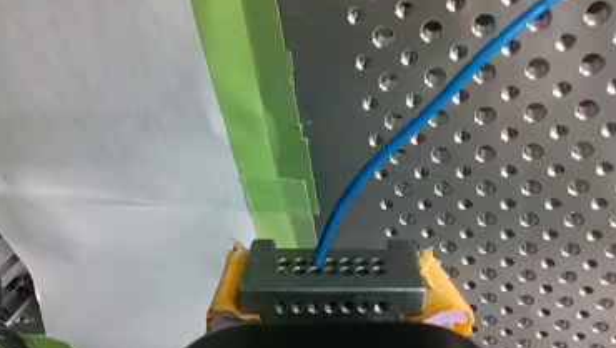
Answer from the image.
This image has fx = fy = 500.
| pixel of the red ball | not found |
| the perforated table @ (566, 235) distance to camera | 25 centimetres |
